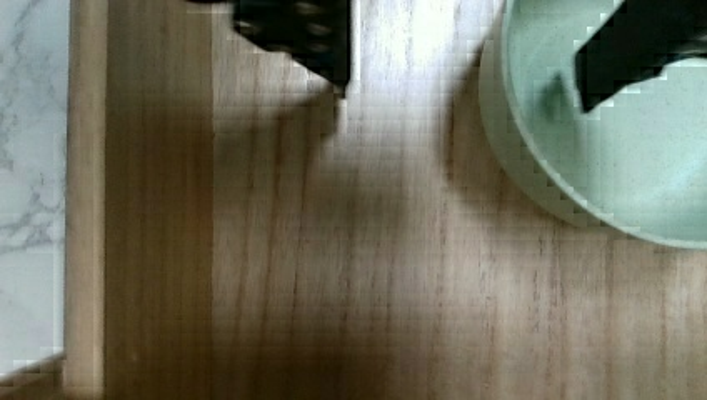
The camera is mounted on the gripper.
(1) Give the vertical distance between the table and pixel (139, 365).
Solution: 2.6 inches
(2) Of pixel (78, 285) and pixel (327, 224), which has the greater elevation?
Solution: Pixel (78, 285)
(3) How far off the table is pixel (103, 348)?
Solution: 3.3 inches
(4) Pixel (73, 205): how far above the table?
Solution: 3.5 inches
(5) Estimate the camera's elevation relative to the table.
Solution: 7.8 inches
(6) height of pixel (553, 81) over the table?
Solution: 0.0 inches
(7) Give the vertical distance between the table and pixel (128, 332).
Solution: 2.9 inches
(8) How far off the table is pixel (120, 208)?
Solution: 3.1 inches
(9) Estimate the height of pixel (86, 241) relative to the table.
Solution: 3.4 inches
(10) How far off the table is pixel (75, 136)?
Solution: 3.5 inches
